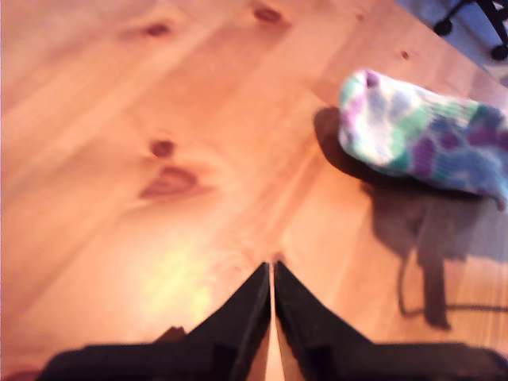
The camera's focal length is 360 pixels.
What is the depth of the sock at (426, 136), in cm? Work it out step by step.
Actual size ≈ 7.0 cm
Opposite edges: (414, 177), (440, 95)
Size in the image = sqrt((440 - 414)^2 + (177 - 95)^2) = 86 px
Distance from the camera = focal length * actual size / size in the image = 360 * 7.0 / 86 = 29.3 cm
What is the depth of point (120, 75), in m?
0.259
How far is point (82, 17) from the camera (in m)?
0.268
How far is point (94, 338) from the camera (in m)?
0.191
